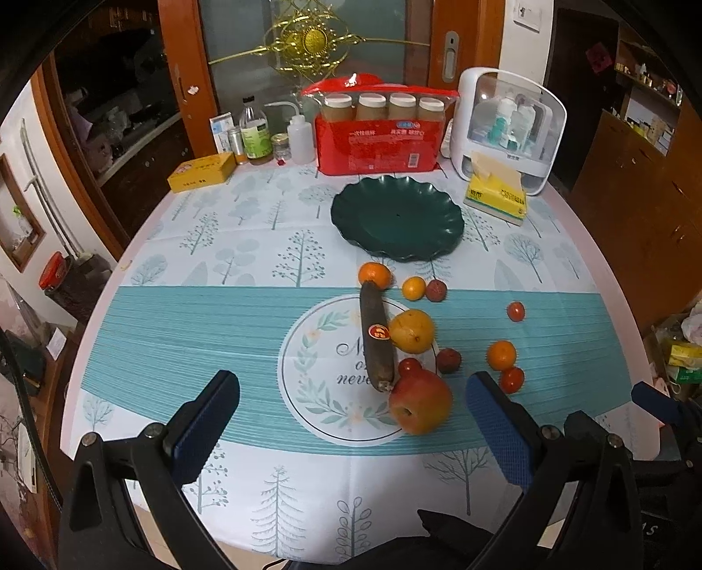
(1) Could you estimate how far the spot at 304,379 is from the camera? Roughly is fine.
Solution: 31 cm
(2) Range to the spot at 162,137? Roughly is fine.
Solution: 123 cm
(3) What's the distance from my viewpoint to the spot at 301,521? Roughly is fine.
Solution: 21 cm
(4) Given the spot at 263,99 and the spot at 362,464, return the one farther from the camera.
Solution: the spot at 263,99
